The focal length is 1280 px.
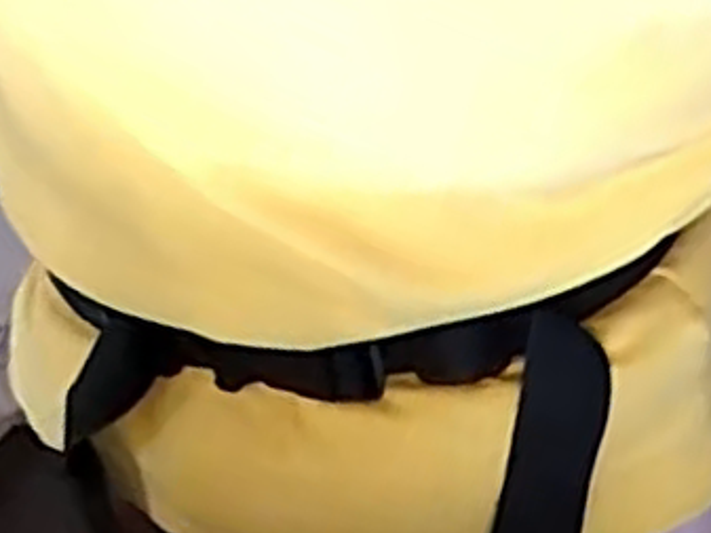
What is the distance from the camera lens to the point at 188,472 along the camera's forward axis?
43.9 cm

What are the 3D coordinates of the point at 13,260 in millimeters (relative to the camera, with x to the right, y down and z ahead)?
(-253, -4, 1013)

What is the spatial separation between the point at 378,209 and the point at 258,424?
0.133 meters

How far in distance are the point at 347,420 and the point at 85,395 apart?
94 millimetres

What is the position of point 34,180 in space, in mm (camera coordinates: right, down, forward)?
(-93, -25, 400)

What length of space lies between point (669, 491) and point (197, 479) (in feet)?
0.529

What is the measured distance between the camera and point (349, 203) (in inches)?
12.03

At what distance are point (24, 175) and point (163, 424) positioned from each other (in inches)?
3.61

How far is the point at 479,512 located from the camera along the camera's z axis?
1.368ft

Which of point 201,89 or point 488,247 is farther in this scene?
point 488,247

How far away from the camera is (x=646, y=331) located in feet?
1.315

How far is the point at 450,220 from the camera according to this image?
1.011ft

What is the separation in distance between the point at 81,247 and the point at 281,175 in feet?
0.371

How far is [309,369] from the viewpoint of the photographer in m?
0.395

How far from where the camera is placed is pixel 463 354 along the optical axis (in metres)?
0.401

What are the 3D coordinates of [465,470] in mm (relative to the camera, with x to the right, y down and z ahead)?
(35, 65, 406)

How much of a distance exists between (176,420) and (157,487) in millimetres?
30

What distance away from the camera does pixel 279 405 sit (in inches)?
16.20

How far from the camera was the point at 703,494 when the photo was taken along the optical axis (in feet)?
1.472
